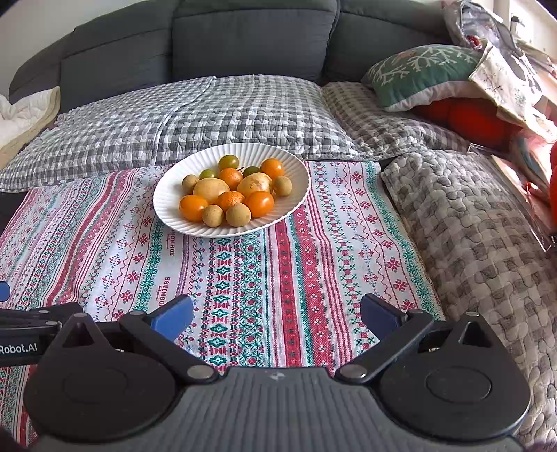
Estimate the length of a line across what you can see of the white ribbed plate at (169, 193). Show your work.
Real size ≈ 21.1 cm
Edge pixels: (154, 209), (307, 171)
Size in pixels = sqrt((307 - 154)^2 + (209 - 171)^2) = 158 px
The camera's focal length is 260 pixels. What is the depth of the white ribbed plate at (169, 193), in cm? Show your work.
Distance = focal length * real size / size in pixels = 260 * 21.1 / 158 = 34.7 cm
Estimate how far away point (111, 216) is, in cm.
34.9
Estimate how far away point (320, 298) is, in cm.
25.7
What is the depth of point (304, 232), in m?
0.324
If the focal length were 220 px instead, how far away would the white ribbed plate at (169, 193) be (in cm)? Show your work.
Distance = focal length * real size / size in pixels = 220 * 21.1 / 158 = 29.4 cm
